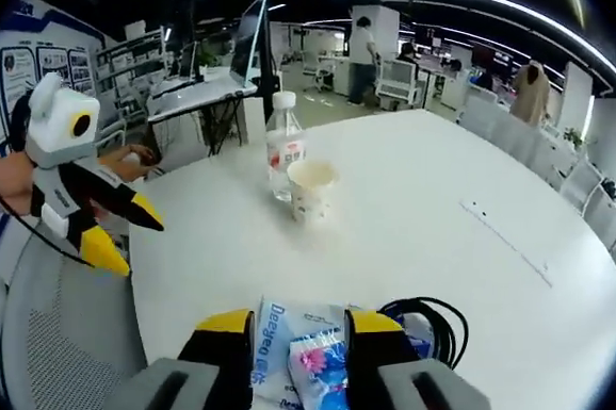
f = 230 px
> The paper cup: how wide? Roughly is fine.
About 5 cm.
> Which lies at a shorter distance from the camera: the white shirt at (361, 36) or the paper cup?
The paper cup.
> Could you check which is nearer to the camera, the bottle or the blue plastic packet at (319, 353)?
The blue plastic packet.
